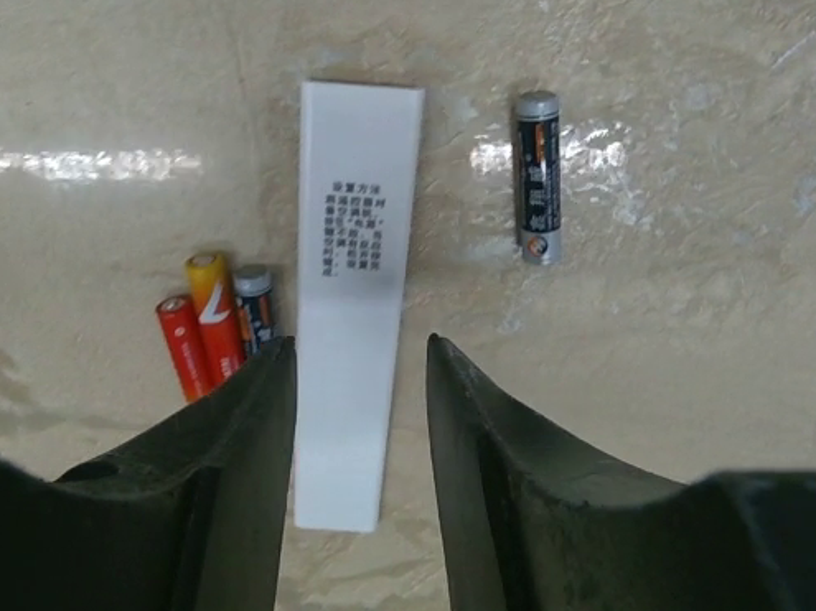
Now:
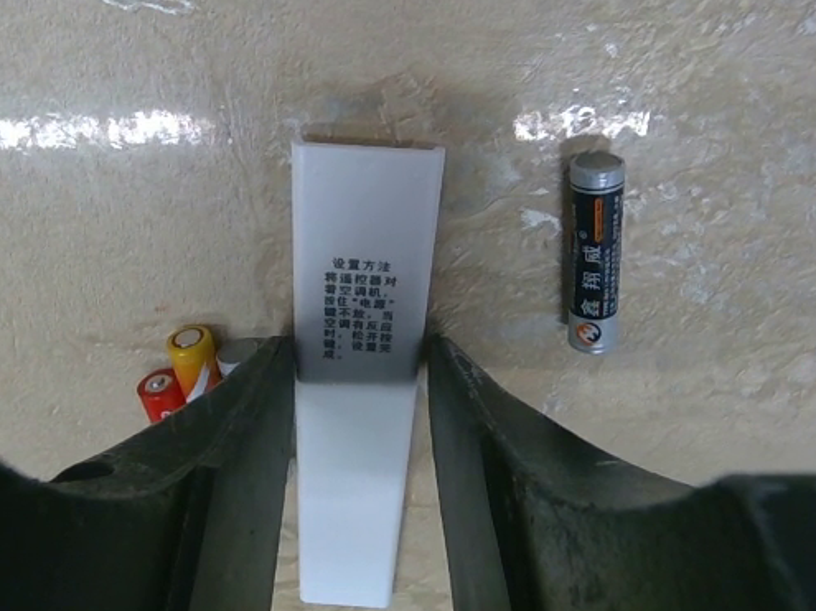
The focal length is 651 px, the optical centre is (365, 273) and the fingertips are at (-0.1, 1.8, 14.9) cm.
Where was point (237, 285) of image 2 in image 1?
[243, 214]
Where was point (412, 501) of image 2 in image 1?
[396, 423]
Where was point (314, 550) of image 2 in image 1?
[307, 480]
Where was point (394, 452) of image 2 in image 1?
[381, 372]
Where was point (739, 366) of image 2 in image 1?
[667, 284]
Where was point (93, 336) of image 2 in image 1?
[117, 265]
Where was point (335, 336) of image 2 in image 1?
[333, 255]
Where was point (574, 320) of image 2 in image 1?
[525, 236]
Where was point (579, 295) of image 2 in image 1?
[528, 212]
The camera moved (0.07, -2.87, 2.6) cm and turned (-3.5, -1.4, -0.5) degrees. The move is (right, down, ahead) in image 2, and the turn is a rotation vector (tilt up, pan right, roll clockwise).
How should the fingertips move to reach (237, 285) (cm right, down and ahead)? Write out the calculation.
In image 1: (243, 214)
Lens distortion: small
With the camera's turn undone = (243, 214) rotated by (3.5, 1.4, 0.5) degrees = (259, 173)
Disparity in y = 173 − 285 = -112 px
Pixels from centre = 173 − 273 = -100 px
Depth = (focal length × move down − pixels from centre × move ahead) / disparity = (651 × (-2.87) − (-100) × 2.6) / (-112) = (-1868.37 − (-260)) / (-112) = -1608.37 / (-112) = 14.4 cm
Right of the camera = (x − centre x) × depth / focal length = (237 − 365) × 14.4 / 651 = -2.8 cm
Down from the camera = (y − centre y) × depth / focal length = (285 − 273) × 14.4 / 651 = 0.3 cm
From the fingertips = (right, down, depth) − fingertips = (-2.8, 0.3, 14.4) − (-0.1, 1.8, 14.9) = (-2.7, -1.5, -0.5) cm
Would the fingertips close on that exact spot? maybe
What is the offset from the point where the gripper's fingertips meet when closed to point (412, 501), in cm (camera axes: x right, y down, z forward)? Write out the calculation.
In image 1: (396, 423)
Lens distortion: small
With the camera's turn undone = (396, 423) rotated by (3.5, 1.4, 0.5) degrees = (410, 382)
Disparity in y = 382 − 501 = -119 px
Pixels from centre = 382 − 273 = 109 px
Depth = (focal length × move down − pixels from centre × move ahead) / disparity = (651 × (-2.87) − 109 × 2.6) / (-119) = (-1868.37 − 283.4) / (-119) = -2151.77 / (-119) = 18.1 cm
Right of the camera = (x − centre x) × depth / focal length = (412 − 365) × 18.1 / 651 = 1.3 cm
Down from the camera = (y − centre y) × depth / focal length = (501 − 273) × 18.1 / 651 = 6.3 cm
From the fingertips = (right, down, depth) − fingertips = (1.3, 6.3, 18.1) − (-0.1, 1.8, 14.9) = (1.4, 4.5, 3.2) cm
Would the fingertips close on that exact spot? no
